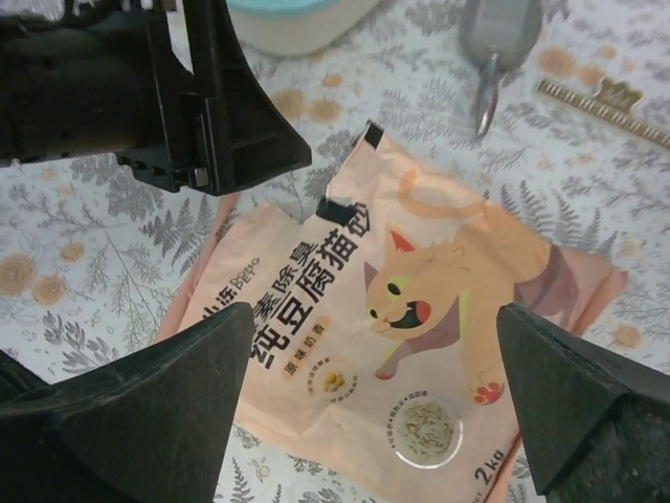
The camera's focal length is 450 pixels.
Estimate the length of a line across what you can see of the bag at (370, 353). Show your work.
Physical size ~ 24.8 cm
Opposite edges: (311, 459), (465, 188)
Size in pixels = sqrt((465 - 311)**2 + (459 - 188)**2) = 312 px
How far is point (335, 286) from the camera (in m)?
0.367
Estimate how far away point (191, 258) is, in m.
0.415
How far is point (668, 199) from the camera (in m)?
0.424
